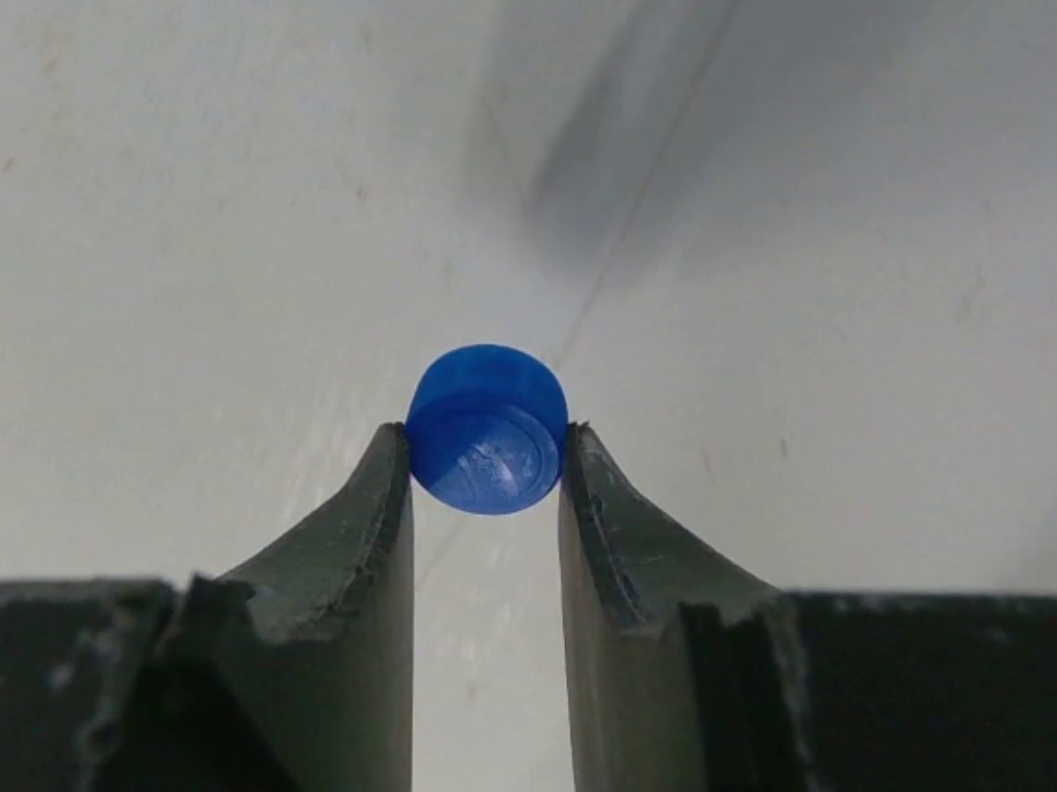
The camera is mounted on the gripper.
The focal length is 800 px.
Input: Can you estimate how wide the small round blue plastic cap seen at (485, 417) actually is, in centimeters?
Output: That'd be about 2.7 centimeters.
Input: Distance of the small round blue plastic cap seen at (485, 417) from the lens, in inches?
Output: It's roughly 5.2 inches from the lens.
